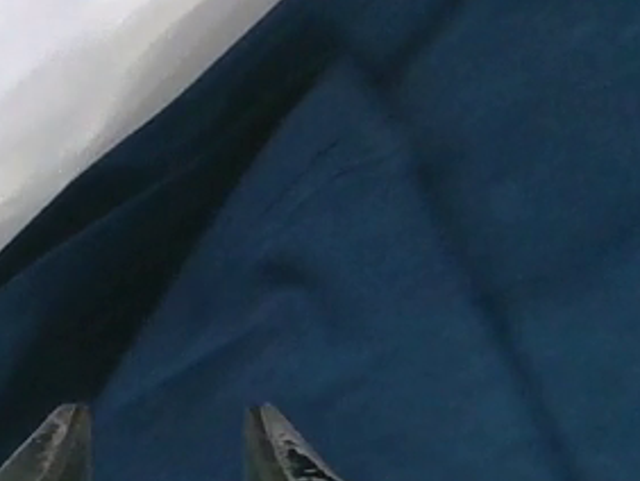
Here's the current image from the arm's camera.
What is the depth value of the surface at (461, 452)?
Looking through the camera, the surface at (461, 452) is about 22.4 centimetres away.
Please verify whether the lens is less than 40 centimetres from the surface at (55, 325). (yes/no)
Yes.
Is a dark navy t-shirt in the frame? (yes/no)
Yes.
